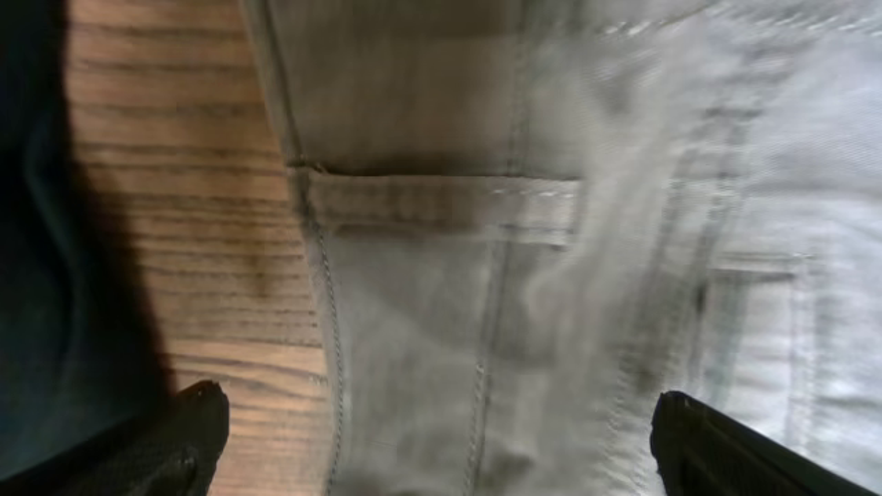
Where is the grey cloth located at (681, 112) left-right relative to the gripper fingers, and how far? (in centimeters) Number only. Count right as positive. +5.1
Say how the jaws should travel, in their own frame, to arrive at the welt pocket located at (506, 208). (in centimeters) Number only. Count right and down and forward as positive. (+1.5, -3.6, +2.4)
in gripper frame, up/down to the grey cloth located at (681, 112)? (in centimeters) Number only. Use signs: + is down. -5.7
Give the along-axis distance from the fingertip plane to the grey cloth located at (681, 112). (in centimeters) Number only. 2.7
